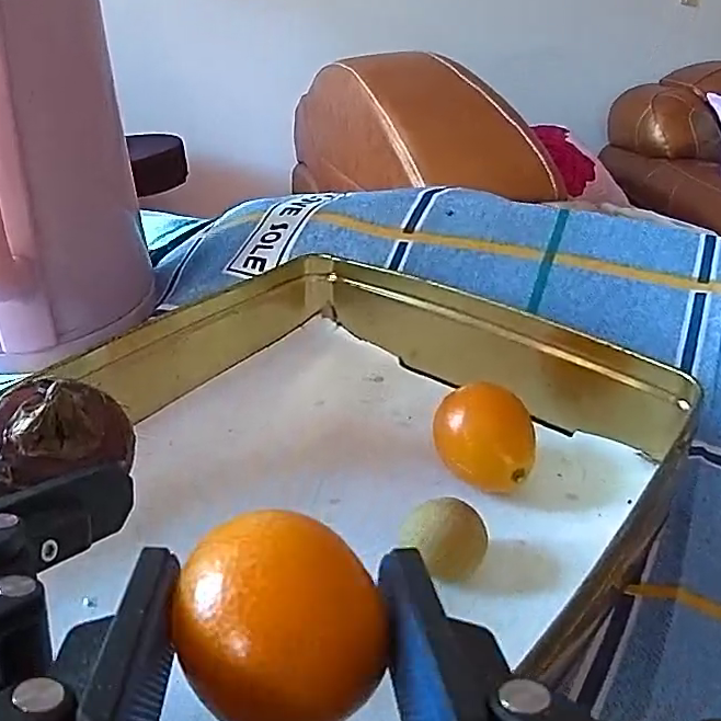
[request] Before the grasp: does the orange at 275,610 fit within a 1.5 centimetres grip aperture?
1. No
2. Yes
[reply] 1
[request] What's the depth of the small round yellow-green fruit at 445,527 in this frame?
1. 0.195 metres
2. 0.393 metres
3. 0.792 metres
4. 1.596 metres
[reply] 1
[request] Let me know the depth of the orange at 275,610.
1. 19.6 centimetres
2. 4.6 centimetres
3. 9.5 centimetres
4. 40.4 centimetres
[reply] 3
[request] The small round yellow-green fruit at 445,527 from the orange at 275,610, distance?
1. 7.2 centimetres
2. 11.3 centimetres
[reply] 2
